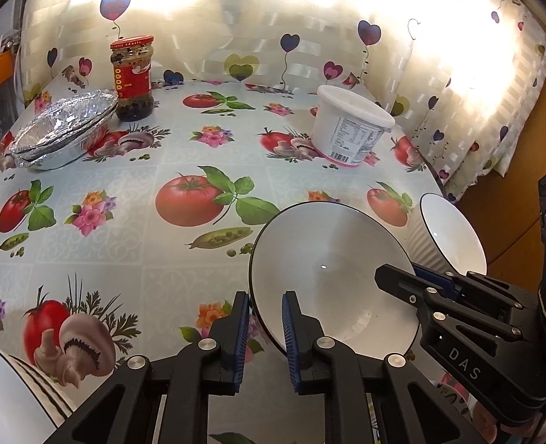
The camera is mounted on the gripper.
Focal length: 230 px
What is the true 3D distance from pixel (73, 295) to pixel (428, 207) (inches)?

I get 14.1 inches.

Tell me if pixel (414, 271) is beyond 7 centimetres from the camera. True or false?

true

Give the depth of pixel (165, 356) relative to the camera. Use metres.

Looks like 0.127 metres.

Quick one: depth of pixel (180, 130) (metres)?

I'd estimate 0.291 metres.

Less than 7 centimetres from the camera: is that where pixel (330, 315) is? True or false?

false

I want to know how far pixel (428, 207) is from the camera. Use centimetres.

Somewhere near 22.2 centimetres.

